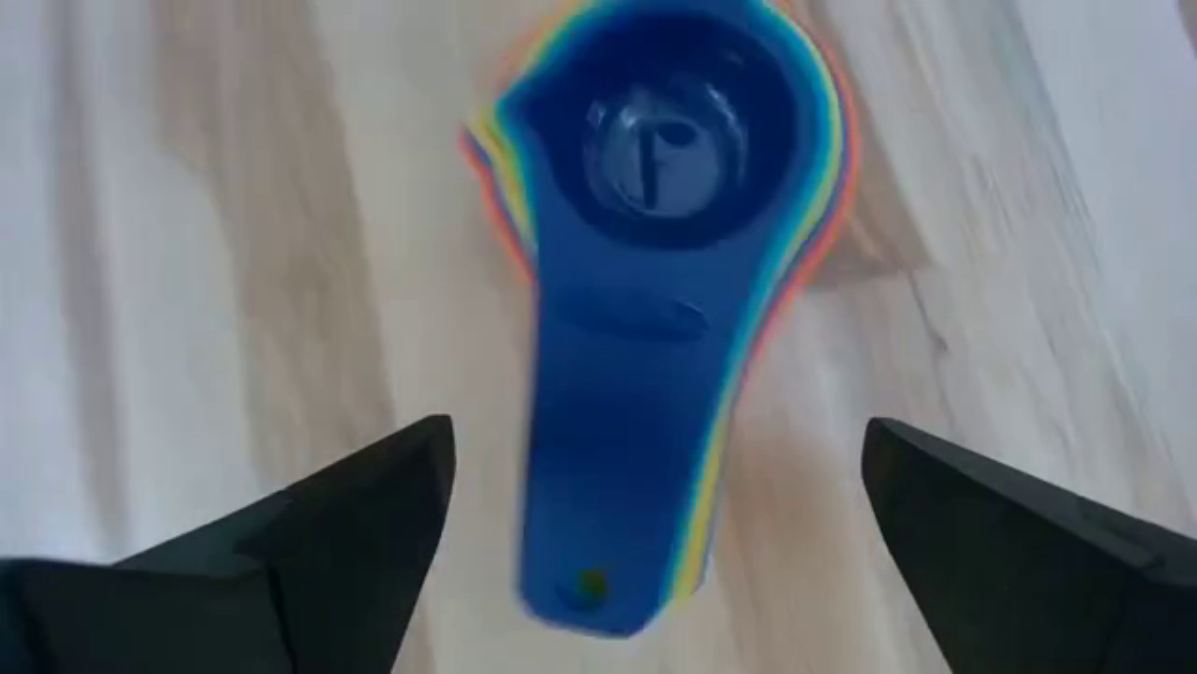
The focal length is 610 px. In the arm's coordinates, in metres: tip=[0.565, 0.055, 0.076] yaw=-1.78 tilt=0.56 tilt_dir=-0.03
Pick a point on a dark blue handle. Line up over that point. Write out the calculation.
Dark blue handle: pixel (627, 431)
Going straight down, the gripper lands at: (669, 446)
Offset right in the picture ≈ -0.008 m
Offset up in the picture ≈ 0.002 m
Picture right, in the arm's axes = (cos(yaw), sin(yaw)) = (cos(-1.78), sin(-1.78)) = (-0.208, -0.978)
Picture up, in the arm's axes = (-sin(yaw), cos(yaw)) = (0.978, -0.208)
Move = offset right · picture right + offset up · picture up = -0.008 · (-0.208, -0.978) + 0.002 · (0.978, -0.208) = (0.004, 0.007) m
Goal = tip + move = (0.565, 0.055) + (0.004, 0.007) = (0.569, 0.062) m
Distance to move = √(0.004² + 0.007²) = 0.008 m
Lined up before the move (within 0.02 m)? 0.008 < 0.02, so yes
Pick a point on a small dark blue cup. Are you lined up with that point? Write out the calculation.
Small dark blue cup: pixel (666, 152)
Going straight down, the gripper lands at: (669, 446)
Offset right in the picture ≈ 0.001 m
Offset up in the picture ≈ 0.057 m
Picture right, in the arm's axes = (cos(yaw), sin(yaw)) = (cos(-1.78), sin(-1.78)) = (-0.208, -0.978)
Picture up, in the arm's axes = (-sin(yaw), cos(yaw)) = (0.978, -0.208)
Move = offset right · picture right + offset up · picture up = 0.001 · (-0.208, -0.978) + 0.057 · (0.978, -0.208) = (0.056, -0.013) m
Goal = tip + move = (0.565, 0.055) + (0.056, -0.013) = (0.621, 0.042) m
Distance to move = √(0.056² + (-0.013)²) = 0.057 m
Lined up (within 0.02 m)? 0.057 ≥ 0.02, so no
